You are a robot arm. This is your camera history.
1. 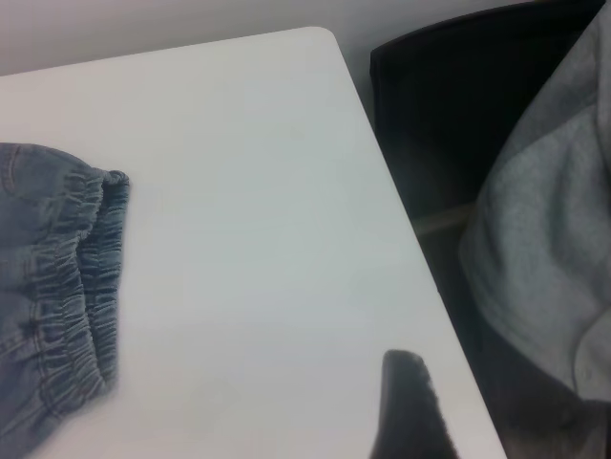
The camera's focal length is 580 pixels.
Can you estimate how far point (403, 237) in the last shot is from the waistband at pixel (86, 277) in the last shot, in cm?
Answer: 28.4 centimeters
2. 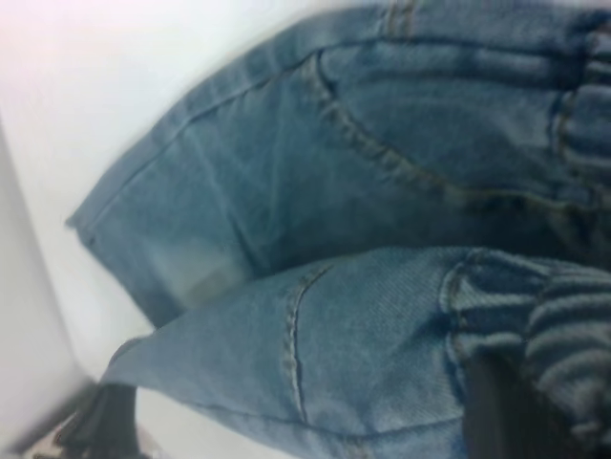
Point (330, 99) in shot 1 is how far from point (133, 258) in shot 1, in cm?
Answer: 28.2 centimeters
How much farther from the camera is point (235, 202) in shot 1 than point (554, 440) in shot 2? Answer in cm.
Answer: 47.6 centimeters
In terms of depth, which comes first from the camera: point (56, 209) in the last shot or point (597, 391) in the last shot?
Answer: point (597, 391) in the last shot
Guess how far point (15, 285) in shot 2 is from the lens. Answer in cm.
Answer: 69.7 centimeters
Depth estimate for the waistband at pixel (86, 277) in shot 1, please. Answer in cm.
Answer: 51.2 centimeters
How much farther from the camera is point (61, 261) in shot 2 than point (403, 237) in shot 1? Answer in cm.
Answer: 13.0 centimeters
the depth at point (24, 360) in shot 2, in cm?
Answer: 81.8 centimeters
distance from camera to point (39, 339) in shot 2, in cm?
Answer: 81.5 centimeters
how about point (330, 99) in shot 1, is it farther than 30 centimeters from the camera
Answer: yep
